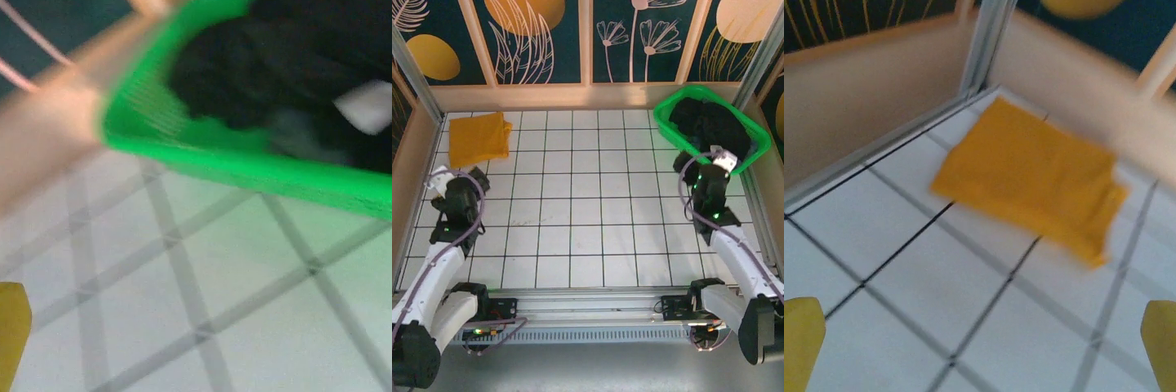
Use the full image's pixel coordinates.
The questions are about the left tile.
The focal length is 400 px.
<question>What's the depth to the green basket seen at (294, 176) (cm)? Format: JSON</question>
<answer>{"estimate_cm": 24.1}</answer>
<question>How much lateral travel brings the tool tip in line with the green basket seen at (294, 176) (cm)? Format: JSON Use signs: + is right.</question>
<answer>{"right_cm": 4.7}</answer>
<question>The pale tag seen at (378, 107), left or right of the fingertips, and how much (cm)? Format: JSON Use signs: + is right.</question>
<answer>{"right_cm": 11.6}</answer>
<question>What is the forward (approach-axis) distance from the jaw tips to the pale tag seen at (378, 107) (cm)? Format: JSON</question>
<answer>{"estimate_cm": 20.1}</answer>
